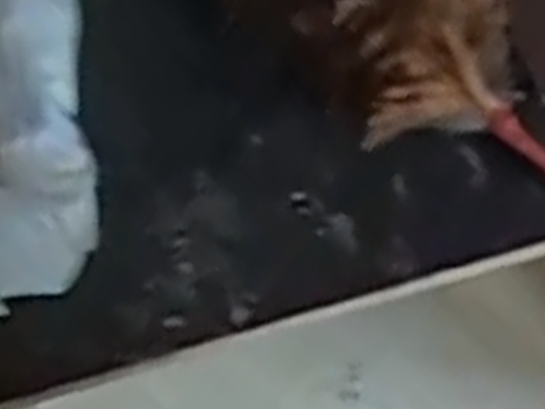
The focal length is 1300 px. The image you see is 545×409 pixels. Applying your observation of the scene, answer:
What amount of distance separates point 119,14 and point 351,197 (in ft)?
0.725

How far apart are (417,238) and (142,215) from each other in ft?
0.672

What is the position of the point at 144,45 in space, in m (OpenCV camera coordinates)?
(-0.098, -0.121, 0.993)

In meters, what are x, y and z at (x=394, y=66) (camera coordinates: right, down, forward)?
(0.088, -0.100, 0.971)

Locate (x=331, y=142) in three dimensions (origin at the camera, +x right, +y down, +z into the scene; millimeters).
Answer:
(44, -46, 997)

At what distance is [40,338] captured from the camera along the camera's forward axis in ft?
2.860

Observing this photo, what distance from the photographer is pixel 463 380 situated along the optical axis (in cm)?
136.6

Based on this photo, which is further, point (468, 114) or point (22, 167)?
point (468, 114)

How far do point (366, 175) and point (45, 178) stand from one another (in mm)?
242

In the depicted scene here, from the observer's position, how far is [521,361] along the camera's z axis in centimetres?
138.2

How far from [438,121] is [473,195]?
0.211 ft

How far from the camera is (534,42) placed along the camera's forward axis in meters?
1.037

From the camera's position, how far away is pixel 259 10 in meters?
1.045

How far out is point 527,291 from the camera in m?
1.403

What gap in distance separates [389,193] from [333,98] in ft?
0.295

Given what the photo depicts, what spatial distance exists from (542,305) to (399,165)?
47.1 centimetres

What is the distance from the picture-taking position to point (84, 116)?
0.962 m

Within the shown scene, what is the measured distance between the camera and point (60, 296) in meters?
0.881

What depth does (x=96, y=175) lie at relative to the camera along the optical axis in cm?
90.6
